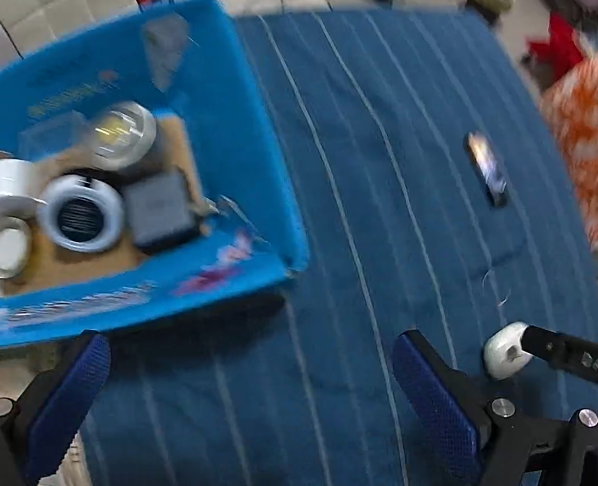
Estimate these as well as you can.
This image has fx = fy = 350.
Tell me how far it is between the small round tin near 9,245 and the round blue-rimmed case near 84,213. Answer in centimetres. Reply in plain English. That's roughly 10.4 centimetres.
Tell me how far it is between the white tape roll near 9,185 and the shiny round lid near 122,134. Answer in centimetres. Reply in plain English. That's roughly 12.3 centimetres.
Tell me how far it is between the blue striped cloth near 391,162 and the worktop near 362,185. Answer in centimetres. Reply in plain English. That's roughly 3.9 centimetres.
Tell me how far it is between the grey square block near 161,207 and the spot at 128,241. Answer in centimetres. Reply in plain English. That's roughly 5.4 centimetres.
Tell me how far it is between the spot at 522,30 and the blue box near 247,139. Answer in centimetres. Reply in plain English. That's roughly 192.0 centimetres.
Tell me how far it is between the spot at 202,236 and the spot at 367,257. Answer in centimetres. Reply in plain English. That's roughly 13.7 centimetres.
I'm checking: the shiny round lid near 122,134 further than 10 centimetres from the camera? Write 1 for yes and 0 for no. 1
